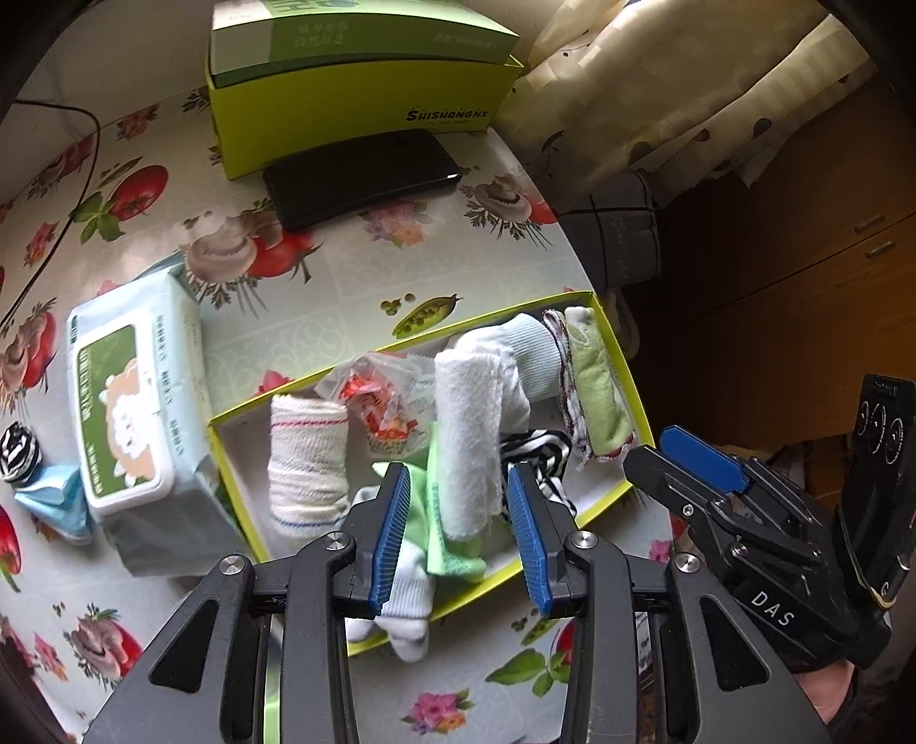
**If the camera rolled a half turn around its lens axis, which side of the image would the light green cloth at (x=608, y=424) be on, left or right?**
left

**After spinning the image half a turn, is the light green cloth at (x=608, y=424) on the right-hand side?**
no

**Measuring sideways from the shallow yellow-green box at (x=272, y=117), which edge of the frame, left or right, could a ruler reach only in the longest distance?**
right

